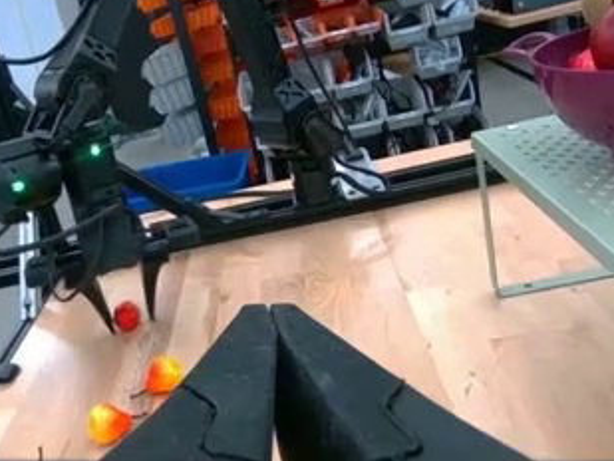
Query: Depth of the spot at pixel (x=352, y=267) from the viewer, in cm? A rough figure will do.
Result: 71 centimeters
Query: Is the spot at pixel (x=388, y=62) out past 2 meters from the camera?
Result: yep
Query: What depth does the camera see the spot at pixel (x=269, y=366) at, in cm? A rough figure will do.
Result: 8 centimeters
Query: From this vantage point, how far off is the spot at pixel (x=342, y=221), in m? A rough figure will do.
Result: 0.84 meters
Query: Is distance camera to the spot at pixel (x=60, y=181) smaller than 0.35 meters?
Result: nope
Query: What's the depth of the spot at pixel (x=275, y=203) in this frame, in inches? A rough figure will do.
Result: 34 inches
